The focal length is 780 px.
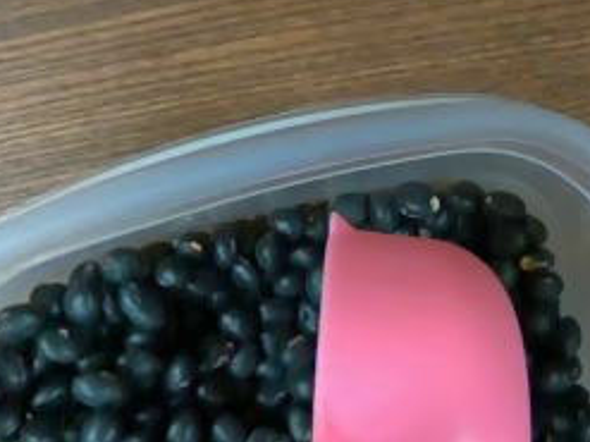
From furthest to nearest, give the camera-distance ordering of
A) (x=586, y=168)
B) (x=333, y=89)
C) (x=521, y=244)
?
(x=333, y=89)
(x=521, y=244)
(x=586, y=168)

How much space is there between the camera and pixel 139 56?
21.8 cm

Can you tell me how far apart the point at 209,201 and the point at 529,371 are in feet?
0.29

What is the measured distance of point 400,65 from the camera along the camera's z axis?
0.22 meters

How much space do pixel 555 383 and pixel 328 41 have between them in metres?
0.11

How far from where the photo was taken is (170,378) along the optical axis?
174 millimetres

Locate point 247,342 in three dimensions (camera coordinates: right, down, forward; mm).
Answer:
(-11, 29, 181)

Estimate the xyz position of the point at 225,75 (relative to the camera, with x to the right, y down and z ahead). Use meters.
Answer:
(-0.019, -0.040, 0.218)

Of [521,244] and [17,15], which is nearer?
[521,244]

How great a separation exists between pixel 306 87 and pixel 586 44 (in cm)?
7.9

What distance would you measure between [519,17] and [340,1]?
0.05 metres

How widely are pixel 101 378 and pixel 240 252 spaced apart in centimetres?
4.2

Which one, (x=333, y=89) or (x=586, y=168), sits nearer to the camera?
(x=586, y=168)

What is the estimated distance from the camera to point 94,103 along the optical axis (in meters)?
0.22

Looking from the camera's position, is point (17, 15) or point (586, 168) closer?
point (586, 168)

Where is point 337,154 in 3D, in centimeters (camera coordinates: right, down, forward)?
(0.8, -1.2, 14.5)

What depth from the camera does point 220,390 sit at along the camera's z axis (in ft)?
0.58

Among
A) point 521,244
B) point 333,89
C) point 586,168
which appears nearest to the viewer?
point 586,168

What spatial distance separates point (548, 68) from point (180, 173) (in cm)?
12.0

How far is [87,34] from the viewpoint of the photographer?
218mm

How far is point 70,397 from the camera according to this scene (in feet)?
0.57

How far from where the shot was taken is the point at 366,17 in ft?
0.71

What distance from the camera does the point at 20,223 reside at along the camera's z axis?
148 mm
